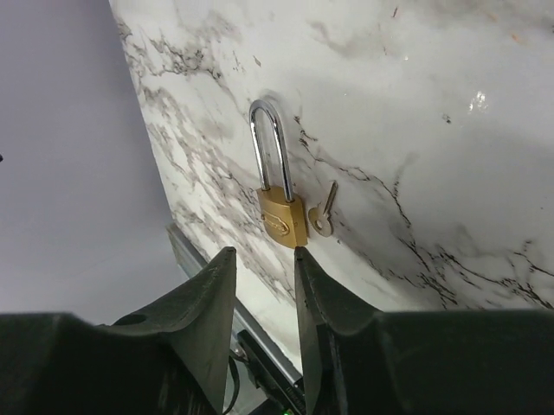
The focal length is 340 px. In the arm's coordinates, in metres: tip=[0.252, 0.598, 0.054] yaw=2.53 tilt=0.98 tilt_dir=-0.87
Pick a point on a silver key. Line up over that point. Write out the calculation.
Silver key: pixel (318, 215)
Where the gripper would land: (321, 226)
Gap right in the picture ≈ -0.003 m
Gap up in the picture ≈ 0.005 m
Picture right, in the arm's axes = (cos(yaw), sin(yaw)) = (cos(2.53), sin(2.53)) = (-0.819, 0.574)
Picture up, in the arm's axes = (-sin(yaw), cos(yaw)) = (-0.574, -0.819)
Move = gap right × picture right + gap up × picture up = -0.003 × (-0.819, 0.574) + 0.005 × (-0.574, -0.819) = (0.000, -0.006) m
Goal = tip + move = (0.252, 0.598) + (0.000, -0.006) = (0.252, 0.592) m
Length of the move = √(0.000² + (-0.006)²) = 0.006 m
Lined up already (within 0.02 m)? 0.006 < 0.02, so yes
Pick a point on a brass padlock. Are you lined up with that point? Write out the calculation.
Brass padlock: pixel (281, 207)
Where the gripper would land: (321, 226)
Gap right in the picture ≈ -0.017 m
Gap up in the picture ≈ 0.007 m
Picture right, in the arm's axes = (cos(yaw), sin(yaw)) = (cos(2.53), sin(2.53)) = (-0.819, 0.574)
Picture up, in the arm's axes = (-sin(yaw), cos(yaw)) = (-0.574, -0.819)
Move = gap right × picture right + gap up × picture up = -0.017 × (-0.819, 0.574) + 0.007 × (-0.574, -0.819) = (0.010, -0.015) m
Goal = tip + move = (0.252, 0.598) + (0.010, -0.015) = (0.262, 0.583) m
Length of the move = √(0.010² + (-0.015)²) = 0.018 m
Lined up (within 0.02 m)? 0.018 < 0.02, so yes
